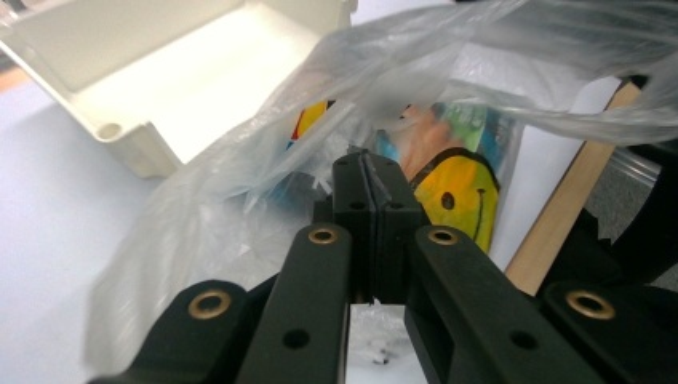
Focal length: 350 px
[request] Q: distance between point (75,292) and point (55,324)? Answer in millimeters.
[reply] 24 mm
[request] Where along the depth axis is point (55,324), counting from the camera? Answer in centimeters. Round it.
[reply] 25 cm
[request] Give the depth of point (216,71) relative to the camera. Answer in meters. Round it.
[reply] 0.41 m
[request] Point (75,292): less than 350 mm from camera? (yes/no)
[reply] yes
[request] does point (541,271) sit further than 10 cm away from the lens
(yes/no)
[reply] yes
